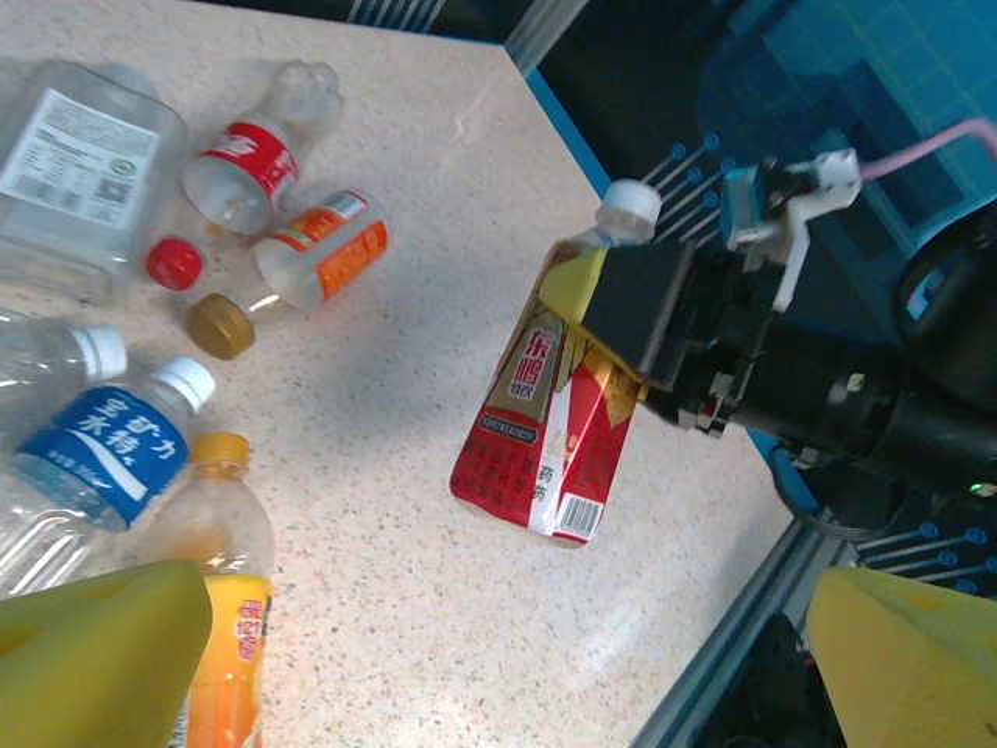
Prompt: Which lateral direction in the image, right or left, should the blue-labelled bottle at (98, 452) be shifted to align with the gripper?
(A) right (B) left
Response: A

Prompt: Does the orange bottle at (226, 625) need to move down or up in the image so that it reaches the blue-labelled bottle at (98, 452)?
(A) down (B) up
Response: B

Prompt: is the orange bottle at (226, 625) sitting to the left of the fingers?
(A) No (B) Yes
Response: B

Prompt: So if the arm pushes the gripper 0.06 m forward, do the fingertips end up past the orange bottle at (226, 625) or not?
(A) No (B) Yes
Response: A

